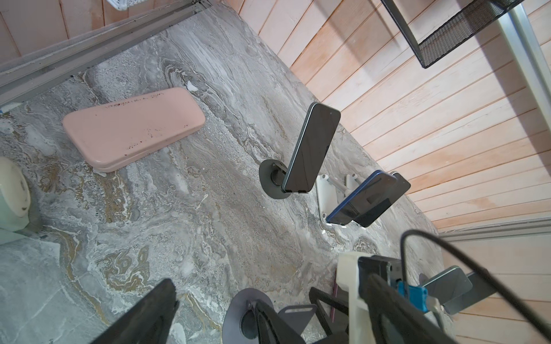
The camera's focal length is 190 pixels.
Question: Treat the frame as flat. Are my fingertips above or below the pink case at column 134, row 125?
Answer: In the frame, the fingertips are below the pink case at column 134, row 125.

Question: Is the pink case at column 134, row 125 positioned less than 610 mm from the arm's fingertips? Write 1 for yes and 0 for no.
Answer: 1

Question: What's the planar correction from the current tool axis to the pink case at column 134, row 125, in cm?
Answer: Move 17.6 cm left and 3.1 cm up.

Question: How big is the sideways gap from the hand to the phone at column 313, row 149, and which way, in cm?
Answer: 7.7 cm right, approximately.

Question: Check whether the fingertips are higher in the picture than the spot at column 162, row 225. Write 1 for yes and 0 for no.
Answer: 0.

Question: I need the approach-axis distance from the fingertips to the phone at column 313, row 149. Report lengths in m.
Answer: The phone at column 313, row 149 is 0.251 m ahead.

